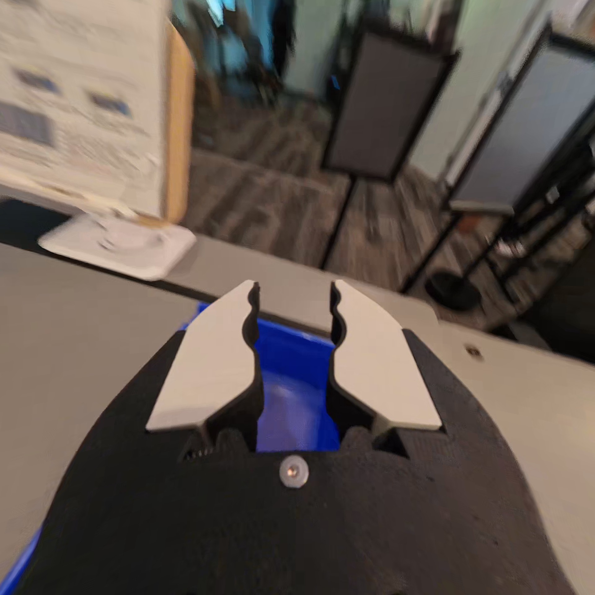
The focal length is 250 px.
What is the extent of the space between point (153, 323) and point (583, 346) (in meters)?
1.28

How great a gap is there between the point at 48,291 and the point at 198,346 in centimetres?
47.9

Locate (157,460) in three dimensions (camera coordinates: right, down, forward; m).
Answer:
(-0.031, 0.036, 0.056)

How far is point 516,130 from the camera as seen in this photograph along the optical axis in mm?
492

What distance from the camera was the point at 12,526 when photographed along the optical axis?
0.23 meters

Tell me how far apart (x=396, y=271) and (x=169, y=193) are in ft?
5.91

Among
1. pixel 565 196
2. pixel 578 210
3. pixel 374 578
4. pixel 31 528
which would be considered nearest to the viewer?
pixel 374 578

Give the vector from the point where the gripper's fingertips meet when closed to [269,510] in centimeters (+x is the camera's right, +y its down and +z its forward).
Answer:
(-0.4, 4.5, -10.0)

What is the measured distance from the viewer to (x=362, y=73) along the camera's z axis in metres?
0.57

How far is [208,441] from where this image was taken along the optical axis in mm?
64

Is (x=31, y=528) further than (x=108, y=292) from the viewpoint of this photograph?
No

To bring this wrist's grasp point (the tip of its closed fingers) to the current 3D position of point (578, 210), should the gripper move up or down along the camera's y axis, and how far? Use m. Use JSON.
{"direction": "up", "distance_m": 0.542}

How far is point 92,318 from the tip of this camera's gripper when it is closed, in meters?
0.40

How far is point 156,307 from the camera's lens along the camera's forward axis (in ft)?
1.38

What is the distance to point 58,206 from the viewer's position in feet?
1.75

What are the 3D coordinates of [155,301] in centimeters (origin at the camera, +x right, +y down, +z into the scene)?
(-24.3, 0.8, 42.6)

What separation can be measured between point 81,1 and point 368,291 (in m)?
0.58

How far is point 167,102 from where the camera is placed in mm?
295

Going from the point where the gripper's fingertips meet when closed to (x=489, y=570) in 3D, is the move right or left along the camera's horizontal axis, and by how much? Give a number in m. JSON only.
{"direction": "right", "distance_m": 0.031}

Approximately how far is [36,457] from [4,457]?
2.9 centimetres

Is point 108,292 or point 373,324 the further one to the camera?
point 108,292

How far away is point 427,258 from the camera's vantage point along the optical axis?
30.16 inches

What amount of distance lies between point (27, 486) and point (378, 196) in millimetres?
3137

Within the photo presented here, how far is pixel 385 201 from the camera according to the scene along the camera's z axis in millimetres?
2760

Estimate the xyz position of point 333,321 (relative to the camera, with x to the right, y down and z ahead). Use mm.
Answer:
(15, 10, 104)

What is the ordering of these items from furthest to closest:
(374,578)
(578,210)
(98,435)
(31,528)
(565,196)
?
(565,196), (578,210), (31,528), (98,435), (374,578)
